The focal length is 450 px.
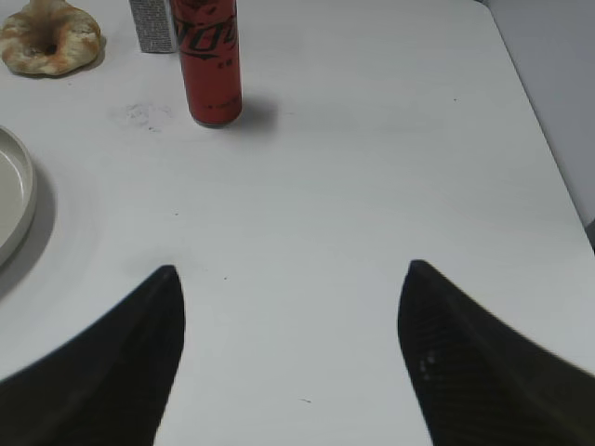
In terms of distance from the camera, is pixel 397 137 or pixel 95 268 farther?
pixel 397 137

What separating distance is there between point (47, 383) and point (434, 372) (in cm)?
7.3

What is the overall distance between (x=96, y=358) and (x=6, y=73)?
0.542 meters

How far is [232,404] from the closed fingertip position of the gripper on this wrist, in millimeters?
221

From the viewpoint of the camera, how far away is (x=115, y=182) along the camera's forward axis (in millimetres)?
421

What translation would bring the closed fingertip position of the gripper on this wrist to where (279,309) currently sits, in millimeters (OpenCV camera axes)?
(-14, 55, 230)

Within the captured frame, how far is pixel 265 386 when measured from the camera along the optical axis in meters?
0.317

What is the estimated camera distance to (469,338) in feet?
0.269

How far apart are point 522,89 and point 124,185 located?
1.466 ft

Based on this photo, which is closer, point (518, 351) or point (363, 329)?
point (518, 351)

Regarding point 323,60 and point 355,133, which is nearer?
point 355,133

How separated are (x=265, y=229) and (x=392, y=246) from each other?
4.36 inches

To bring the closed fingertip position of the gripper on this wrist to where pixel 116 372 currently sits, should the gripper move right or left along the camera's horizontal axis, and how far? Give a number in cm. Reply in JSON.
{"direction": "left", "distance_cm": 3.0}

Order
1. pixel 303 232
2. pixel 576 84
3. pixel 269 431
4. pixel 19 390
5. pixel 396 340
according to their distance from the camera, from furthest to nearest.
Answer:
pixel 576 84, pixel 303 232, pixel 396 340, pixel 269 431, pixel 19 390

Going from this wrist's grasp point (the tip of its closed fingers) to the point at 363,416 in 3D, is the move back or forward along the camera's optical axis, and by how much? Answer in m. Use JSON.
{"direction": "forward", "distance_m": 0.187}

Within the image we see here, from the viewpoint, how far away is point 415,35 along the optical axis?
1.920ft

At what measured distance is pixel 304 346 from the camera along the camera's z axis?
0.336 m

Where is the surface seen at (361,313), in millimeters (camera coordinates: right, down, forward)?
(48, 83, 353)

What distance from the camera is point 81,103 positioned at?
482 millimetres

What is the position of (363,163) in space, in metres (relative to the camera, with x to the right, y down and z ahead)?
(0.063, -0.042, 0.448)

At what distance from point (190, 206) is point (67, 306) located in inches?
4.87

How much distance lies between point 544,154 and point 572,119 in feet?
0.135

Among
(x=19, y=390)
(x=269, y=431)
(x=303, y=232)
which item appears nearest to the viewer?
(x=19, y=390)

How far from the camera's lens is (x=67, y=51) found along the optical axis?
500mm

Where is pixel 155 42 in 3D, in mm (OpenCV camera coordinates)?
(-165, -188, 527)

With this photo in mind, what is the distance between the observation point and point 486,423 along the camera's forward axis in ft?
0.239

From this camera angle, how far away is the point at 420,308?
0.103m
